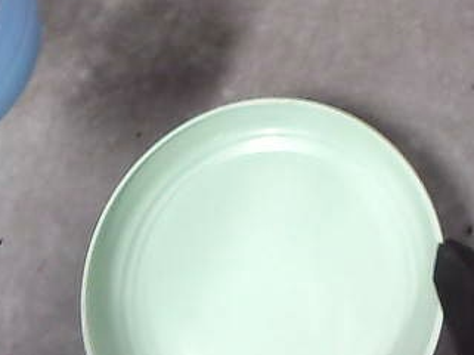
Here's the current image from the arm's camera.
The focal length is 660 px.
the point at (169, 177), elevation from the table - 0.7 inches.
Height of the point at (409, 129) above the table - 0.0 inches.
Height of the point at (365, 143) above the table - 0.9 inches.
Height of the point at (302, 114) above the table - 0.9 inches.
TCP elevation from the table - 9.4 inches.
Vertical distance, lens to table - 13.7 inches.
